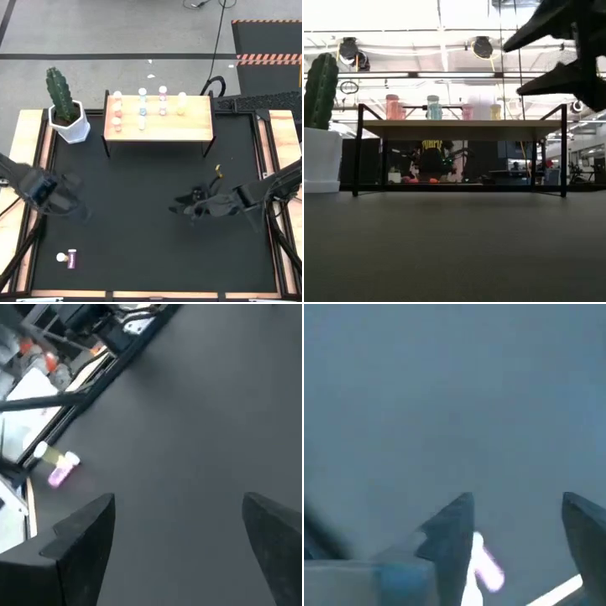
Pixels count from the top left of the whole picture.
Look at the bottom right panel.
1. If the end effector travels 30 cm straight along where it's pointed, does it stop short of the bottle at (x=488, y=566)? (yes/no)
no
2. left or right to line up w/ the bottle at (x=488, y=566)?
Left, judging by the image.
